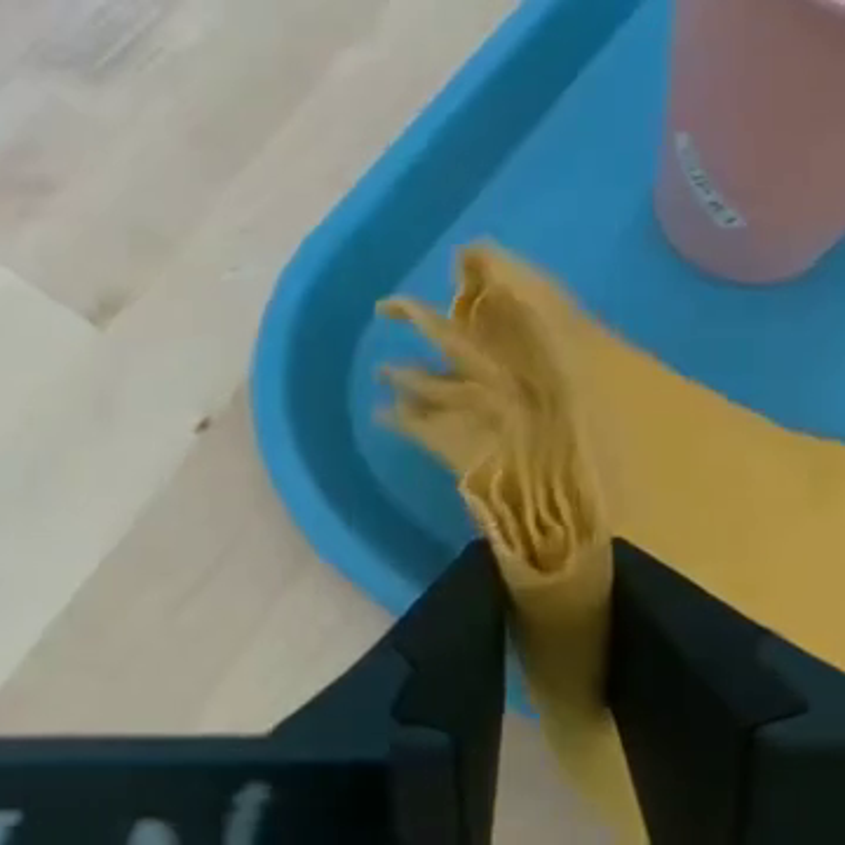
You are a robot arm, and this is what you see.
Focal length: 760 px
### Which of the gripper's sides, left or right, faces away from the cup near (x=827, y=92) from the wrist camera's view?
left

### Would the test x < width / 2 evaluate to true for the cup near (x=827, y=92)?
no

